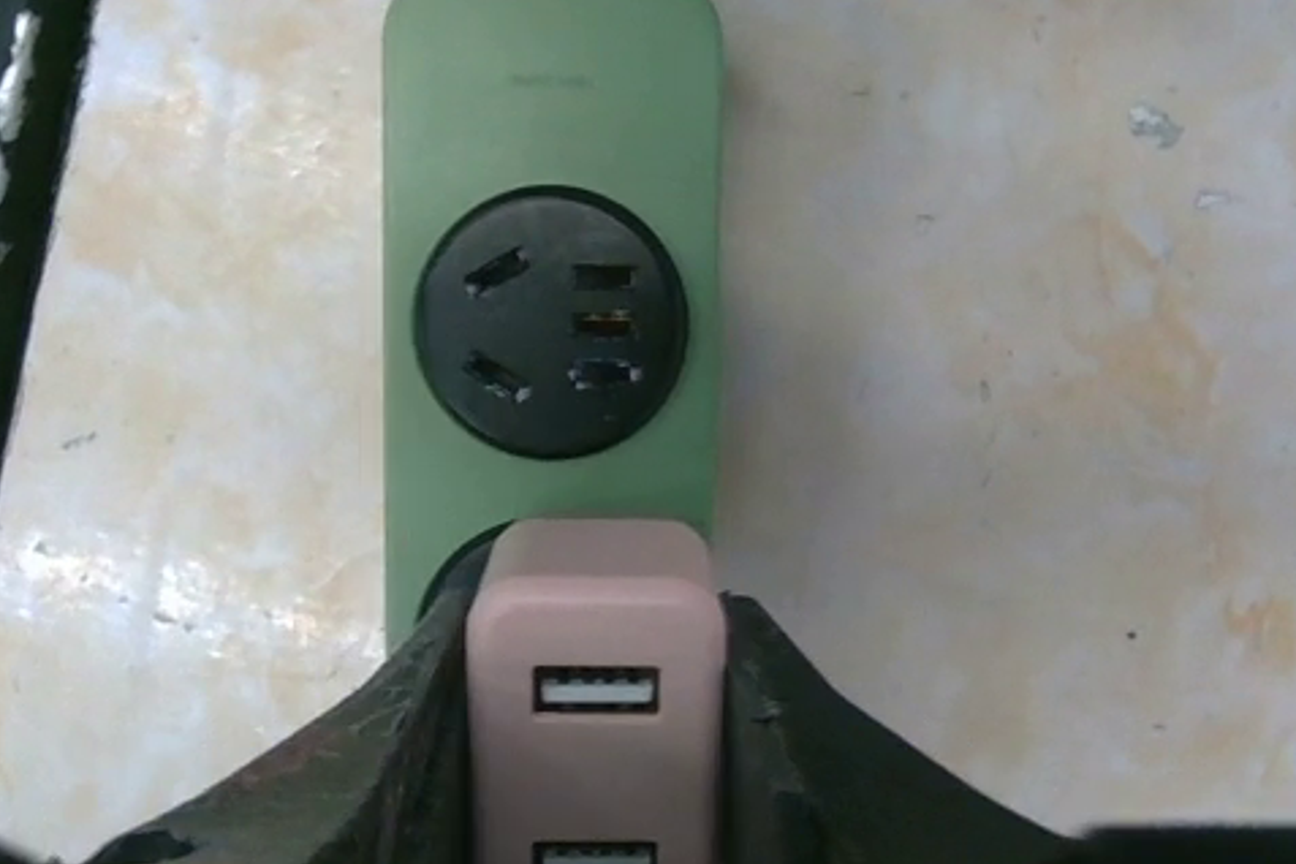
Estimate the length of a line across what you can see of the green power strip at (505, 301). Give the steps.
Real span ≈ 4.5 cm
Endpoints: (387, 301), (718, 301)
Apparent span = 718 − 387 = 331 px
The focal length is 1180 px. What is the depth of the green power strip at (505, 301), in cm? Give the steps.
Distance = focal length × real span ÷ apparent span = 1180 × 4.5 ÷ 331 = 16.0 cm
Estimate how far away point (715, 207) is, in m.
0.157
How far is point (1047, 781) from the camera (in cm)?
19.8
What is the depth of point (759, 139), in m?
0.184
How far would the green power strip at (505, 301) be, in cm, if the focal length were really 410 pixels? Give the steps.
Distance = focal length × real span ÷ apparent span = 410 × 4.5 ÷ 331 = 5.6 cm
